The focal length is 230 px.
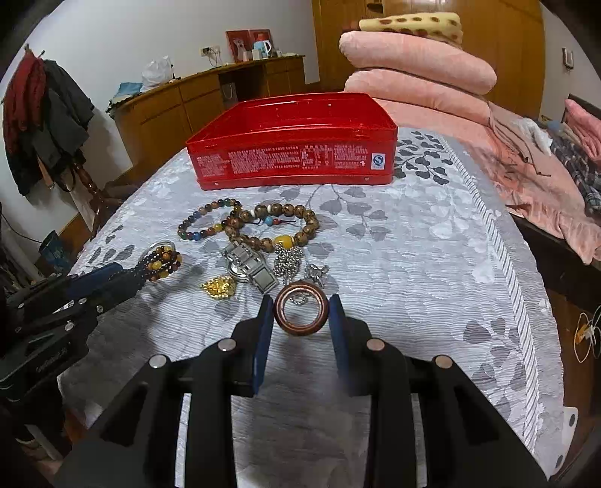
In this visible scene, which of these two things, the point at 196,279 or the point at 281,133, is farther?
the point at 281,133

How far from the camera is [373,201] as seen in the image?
0.23 m

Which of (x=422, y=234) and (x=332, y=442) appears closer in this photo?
(x=332, y=442)

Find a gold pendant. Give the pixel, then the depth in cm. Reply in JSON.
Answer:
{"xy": [220, 287], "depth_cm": 16.6}

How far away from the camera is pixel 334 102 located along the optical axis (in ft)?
1.21

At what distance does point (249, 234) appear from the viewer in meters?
0.21

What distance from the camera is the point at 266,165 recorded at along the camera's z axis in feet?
0.80

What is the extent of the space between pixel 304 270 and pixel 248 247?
46 millimetres

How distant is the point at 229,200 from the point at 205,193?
0.06m

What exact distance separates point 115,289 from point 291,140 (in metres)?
0.21

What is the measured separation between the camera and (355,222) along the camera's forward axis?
0.21 meters

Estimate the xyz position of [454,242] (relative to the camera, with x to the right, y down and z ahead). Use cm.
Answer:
(14.0, -0.4, 17.8)

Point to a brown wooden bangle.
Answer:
(301, 314)

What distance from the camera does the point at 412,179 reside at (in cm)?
25.0

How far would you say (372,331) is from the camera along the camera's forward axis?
137mm

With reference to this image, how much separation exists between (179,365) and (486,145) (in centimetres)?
85.9

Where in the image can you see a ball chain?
(287, 262)

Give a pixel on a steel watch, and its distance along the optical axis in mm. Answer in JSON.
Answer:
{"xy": [250, 268], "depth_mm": 164}

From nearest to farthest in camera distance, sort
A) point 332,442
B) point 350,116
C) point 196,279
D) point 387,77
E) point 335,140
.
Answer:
point 332,442 < point 196,279 < point 335,140 < point 350,116 < point 387,77

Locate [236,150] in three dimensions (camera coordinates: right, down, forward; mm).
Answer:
(-71, -105, 232)

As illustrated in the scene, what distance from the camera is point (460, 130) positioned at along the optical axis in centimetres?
57.0

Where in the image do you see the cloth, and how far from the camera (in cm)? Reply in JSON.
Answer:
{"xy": [413, 262], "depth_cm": 17.0}
